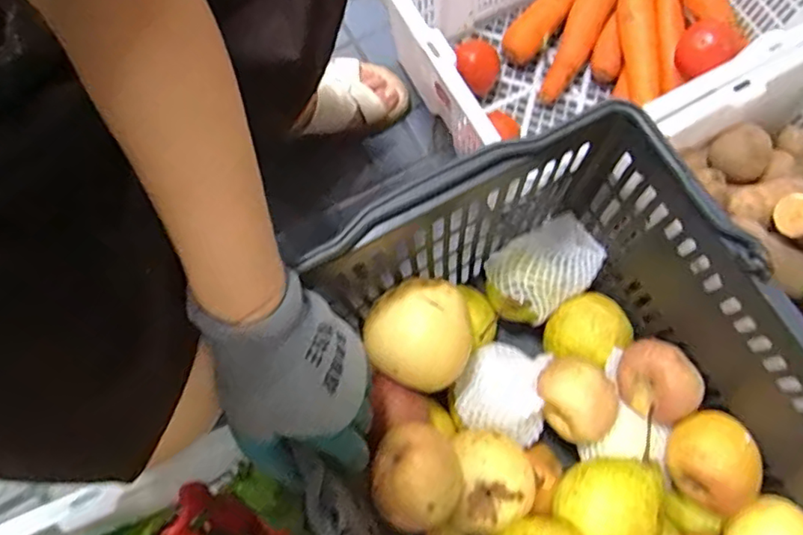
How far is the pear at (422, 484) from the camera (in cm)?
40.6
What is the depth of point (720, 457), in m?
0.424
